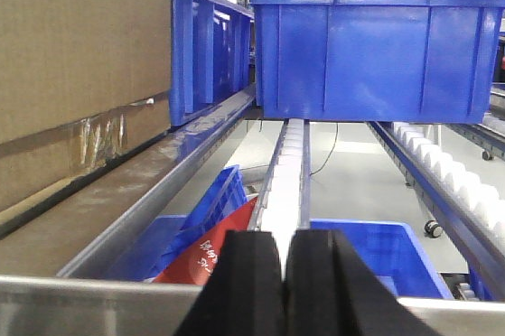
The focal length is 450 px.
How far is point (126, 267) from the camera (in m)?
0.26
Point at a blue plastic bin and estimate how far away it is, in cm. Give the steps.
Position in the image: (356, 56)
Opposite edges: (256, 55), (494, 59)
Apparent span = √((494 − 256)² + (59 − 55)²) = 238 px
True span ≈ 33.2 cm
Depth = focal length × true span ÷ apparent span = 450 × 33.2 ÷ 238 = 62.8 cm
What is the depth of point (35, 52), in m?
0.26
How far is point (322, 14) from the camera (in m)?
0.61
